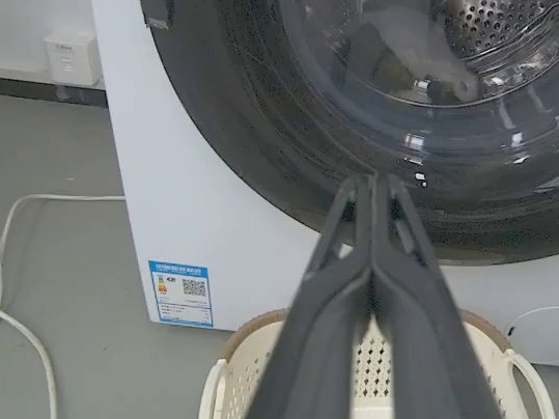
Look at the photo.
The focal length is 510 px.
- For this image, is the camera closer to the door @ column 485, row 5 or not, when compared with point column 19, row 129?
- yes
- does point column 264, row 109 sit closer to the lens than point column 216, row 291 does
- yes
- I'm trying to tell which is farther from the camera, point column 177, row 82 or point column 203, row 269. Answer in a sentence.
- Depth comparison of point column 177, row 82 and point column 203, row 269: the farther is point column 203, row 269.
- From where this photo was taken, how far away is point column 6, row 197? Answer in a sentence.
- Point column 6, row 197 lies at roughly 960 mm from the camera.
